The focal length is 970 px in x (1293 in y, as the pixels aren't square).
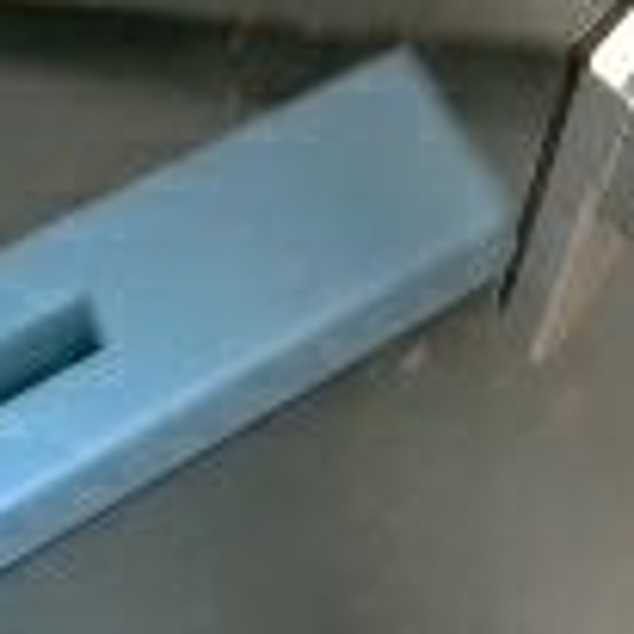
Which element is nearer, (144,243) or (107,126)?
(144,243)

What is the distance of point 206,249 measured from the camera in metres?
0.18

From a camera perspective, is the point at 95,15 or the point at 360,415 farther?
the point at 95,15

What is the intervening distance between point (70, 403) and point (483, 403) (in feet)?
0.24

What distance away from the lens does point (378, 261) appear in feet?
0.58

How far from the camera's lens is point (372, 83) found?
0.20m

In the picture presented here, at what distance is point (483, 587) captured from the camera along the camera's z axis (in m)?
0.17

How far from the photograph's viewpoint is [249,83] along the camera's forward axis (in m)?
0.22

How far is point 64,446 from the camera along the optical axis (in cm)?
15.8

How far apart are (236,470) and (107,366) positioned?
0.03m

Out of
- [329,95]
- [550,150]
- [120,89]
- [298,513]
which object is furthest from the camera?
[120,89]

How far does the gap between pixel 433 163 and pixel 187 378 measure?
58mm

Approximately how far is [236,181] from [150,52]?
0.05 meters

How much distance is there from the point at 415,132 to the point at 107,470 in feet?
0.25

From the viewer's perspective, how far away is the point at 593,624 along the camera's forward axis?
0.16 m

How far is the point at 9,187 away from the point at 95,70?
31 millimetres

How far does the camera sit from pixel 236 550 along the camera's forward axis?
0.17 metres

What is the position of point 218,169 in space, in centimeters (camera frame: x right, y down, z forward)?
(-1.9, -2.1, 18.5)

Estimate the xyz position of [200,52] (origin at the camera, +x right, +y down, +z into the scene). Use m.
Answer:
(-0.027, -0.046, 0.219)

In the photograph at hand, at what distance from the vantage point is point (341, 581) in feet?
0.54

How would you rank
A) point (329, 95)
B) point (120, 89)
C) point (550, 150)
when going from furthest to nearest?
point (120, 89)
point (329, 95)
point (550, 150)

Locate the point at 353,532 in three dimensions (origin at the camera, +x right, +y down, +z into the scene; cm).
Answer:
(0.6, 2.8, 16.9)
